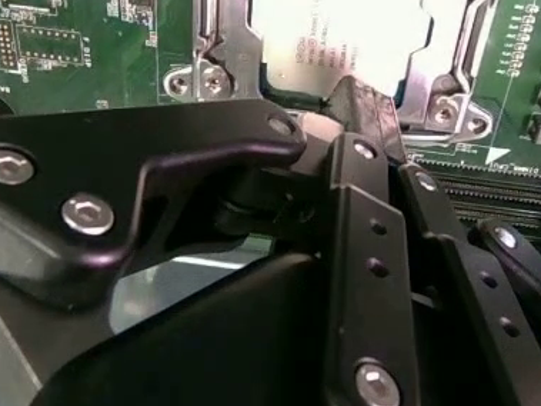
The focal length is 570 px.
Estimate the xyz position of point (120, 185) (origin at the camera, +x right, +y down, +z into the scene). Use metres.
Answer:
(-0.021, -0.003, 0.081)

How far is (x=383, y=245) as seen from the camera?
0.291 ft

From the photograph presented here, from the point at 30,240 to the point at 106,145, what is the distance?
22 mm

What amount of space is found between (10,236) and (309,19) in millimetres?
108

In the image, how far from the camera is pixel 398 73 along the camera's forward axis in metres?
0.159

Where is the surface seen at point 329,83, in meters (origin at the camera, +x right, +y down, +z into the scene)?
(0.017, -0.035, 0.164)

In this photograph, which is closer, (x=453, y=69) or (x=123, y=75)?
(x=453, y=69)

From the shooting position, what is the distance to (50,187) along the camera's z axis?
2.97 inches

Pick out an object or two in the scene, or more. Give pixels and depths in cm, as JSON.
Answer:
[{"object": "cpu", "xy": [346, 12], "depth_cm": 15.0}]

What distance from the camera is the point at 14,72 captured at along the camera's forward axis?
184 mm

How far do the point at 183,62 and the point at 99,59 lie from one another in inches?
1.06

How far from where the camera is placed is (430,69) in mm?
158

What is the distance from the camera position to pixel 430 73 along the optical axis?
159mm

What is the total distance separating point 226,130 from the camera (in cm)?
10.3

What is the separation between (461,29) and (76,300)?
0.412 ft

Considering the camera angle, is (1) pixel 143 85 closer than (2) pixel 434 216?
No

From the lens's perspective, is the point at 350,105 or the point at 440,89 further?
the point at 440,89

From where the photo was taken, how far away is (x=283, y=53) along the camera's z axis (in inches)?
6.29
